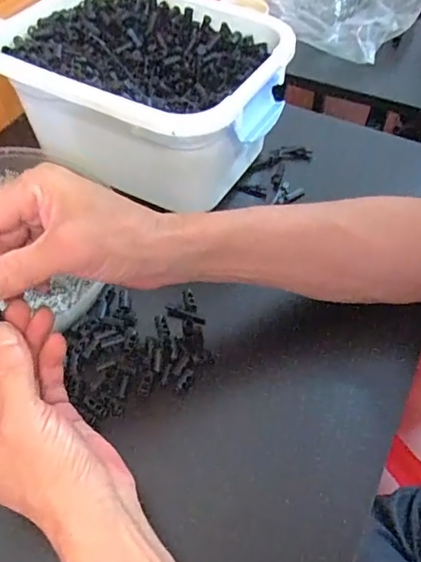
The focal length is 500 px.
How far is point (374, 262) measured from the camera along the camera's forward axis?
0.364m

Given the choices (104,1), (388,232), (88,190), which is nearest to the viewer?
(88,190)

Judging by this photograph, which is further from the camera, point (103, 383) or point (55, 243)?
point (103, 383)

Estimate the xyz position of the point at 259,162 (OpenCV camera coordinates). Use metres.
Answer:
(0.054, -0.129, 0.556)

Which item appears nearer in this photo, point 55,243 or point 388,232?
point 55,243

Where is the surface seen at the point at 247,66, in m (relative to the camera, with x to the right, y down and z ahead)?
(0.036, -0.200, 0.482)

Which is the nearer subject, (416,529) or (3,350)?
(3,350)

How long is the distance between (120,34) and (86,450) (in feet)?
1.351

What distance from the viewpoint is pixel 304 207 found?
14.17 inches

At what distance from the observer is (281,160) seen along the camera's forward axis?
55.9 centimetres

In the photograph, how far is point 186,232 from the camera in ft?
1.051

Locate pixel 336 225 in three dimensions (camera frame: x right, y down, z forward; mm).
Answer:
(90, -39, 356)

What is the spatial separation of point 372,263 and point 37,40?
14.58 inches

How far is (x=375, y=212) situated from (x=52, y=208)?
226 millimetres

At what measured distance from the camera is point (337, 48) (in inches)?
26.59

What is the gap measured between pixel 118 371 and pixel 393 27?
0.594m

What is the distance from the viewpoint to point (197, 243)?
1.059 feet

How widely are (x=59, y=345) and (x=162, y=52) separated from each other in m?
0.338

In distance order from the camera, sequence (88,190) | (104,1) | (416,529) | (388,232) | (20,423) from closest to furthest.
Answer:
(20,423), (88,190), (388,232), (416,529), (104,1)

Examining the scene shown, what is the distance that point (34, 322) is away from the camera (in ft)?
1.048

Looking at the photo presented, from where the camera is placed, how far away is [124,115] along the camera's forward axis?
40.4 cm

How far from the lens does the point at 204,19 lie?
0.514 m

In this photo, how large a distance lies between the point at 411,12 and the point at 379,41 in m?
0.097
